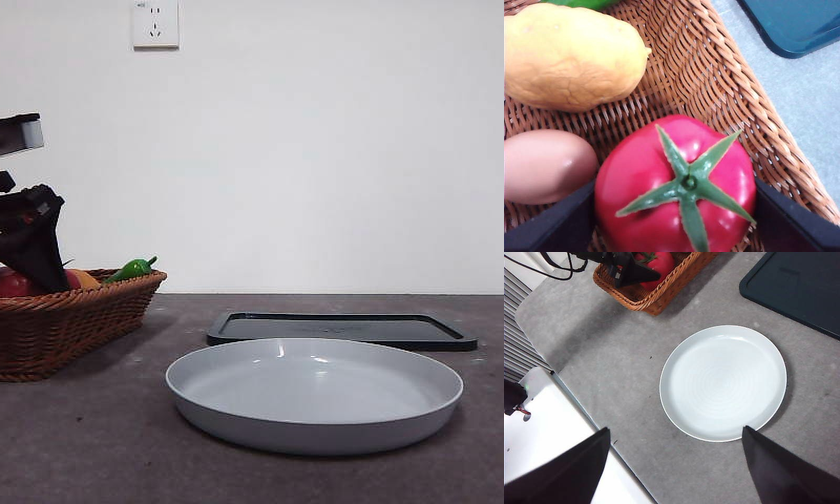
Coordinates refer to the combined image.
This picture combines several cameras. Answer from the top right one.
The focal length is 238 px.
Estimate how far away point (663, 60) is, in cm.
19.8
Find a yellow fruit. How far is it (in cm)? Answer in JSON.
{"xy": [568, 55], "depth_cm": 13.3}
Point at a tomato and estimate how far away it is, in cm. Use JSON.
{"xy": [677, 189], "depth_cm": 10.1}
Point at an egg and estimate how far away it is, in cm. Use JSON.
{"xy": [541, 165], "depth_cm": 13.4}
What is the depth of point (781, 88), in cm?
21.3
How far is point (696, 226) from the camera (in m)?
0.095
